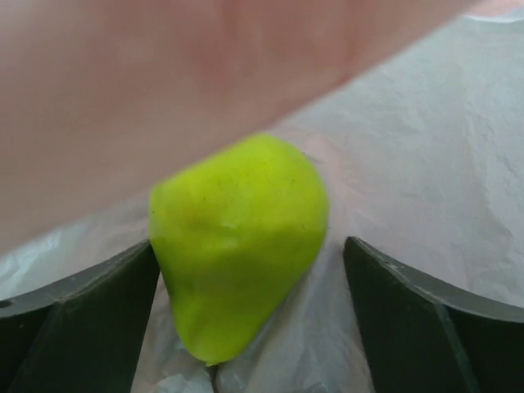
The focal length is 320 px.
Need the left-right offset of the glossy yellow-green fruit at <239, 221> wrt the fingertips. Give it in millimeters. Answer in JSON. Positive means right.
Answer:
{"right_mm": -4}
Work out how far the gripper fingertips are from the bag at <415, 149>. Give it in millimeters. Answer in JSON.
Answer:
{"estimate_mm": 112}
